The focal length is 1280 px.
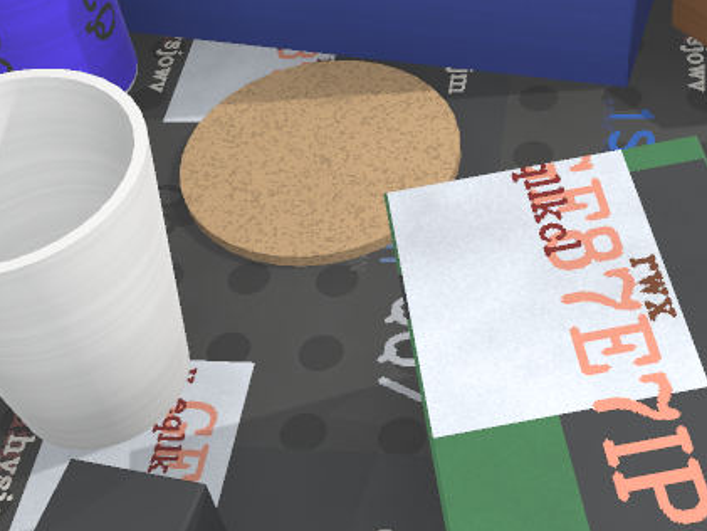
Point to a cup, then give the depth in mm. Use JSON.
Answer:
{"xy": [64, 301], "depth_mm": 282}

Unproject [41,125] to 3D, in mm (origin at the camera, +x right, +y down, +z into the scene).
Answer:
(-77, -35, 320)

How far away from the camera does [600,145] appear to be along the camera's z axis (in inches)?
14.97

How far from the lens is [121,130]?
30.7 cm

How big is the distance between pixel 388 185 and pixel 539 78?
67 millimetres

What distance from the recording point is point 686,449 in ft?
0.75

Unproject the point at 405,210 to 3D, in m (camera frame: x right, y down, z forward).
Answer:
(0.011, -0.012, 0.279)

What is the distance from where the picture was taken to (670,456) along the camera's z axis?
0.746ft

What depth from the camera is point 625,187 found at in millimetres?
273

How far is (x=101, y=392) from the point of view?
0.31 m

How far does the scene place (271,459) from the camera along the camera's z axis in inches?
12.69

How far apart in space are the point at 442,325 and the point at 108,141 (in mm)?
107

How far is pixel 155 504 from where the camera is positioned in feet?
0.95

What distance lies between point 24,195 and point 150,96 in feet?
0.34

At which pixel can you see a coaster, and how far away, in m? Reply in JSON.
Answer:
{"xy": [316, 160], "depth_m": 0.388}
